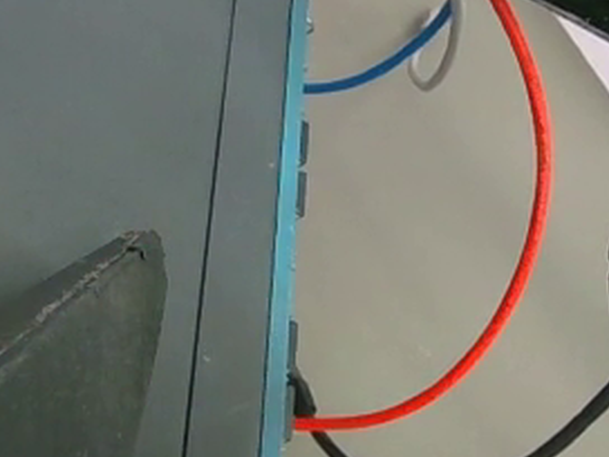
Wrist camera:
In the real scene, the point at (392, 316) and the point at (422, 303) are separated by 1.1 in, point to point.
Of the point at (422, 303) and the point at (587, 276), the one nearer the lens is the point at (422, 303).
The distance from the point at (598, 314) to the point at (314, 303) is 10.0 in.
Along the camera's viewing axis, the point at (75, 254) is 6.6 in out.
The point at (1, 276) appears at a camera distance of 6.2 in.
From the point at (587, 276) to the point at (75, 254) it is 22.9 in.
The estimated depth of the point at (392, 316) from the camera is 22.8 in.
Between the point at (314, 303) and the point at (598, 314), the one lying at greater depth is the point at (598, 314).
